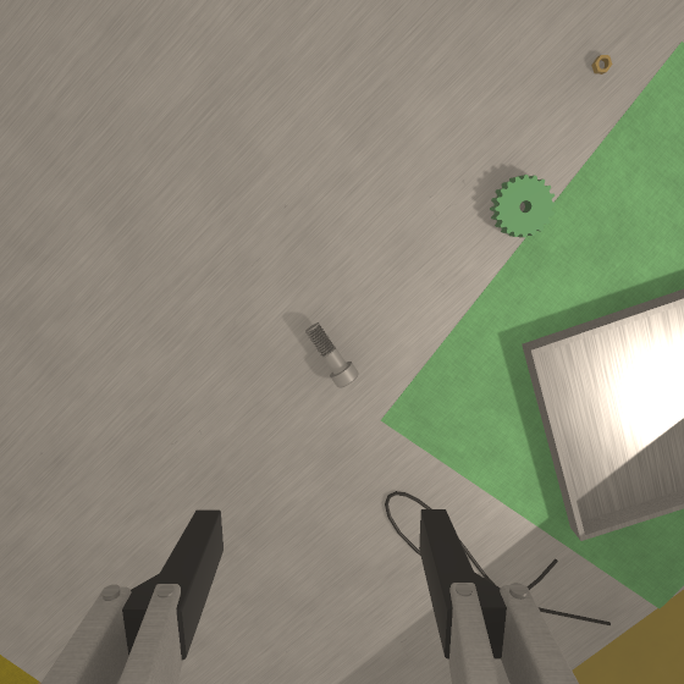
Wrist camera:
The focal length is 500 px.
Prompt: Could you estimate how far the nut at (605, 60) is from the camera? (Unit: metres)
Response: 0.42 m

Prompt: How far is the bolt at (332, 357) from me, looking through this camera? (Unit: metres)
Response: 0.46 m

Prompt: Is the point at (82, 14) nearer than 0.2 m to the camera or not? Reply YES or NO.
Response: NO

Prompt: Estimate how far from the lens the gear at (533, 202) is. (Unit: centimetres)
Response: 43 cm

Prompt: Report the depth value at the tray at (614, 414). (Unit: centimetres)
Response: 50 cm

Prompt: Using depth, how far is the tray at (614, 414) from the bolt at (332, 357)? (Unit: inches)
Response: 12 in

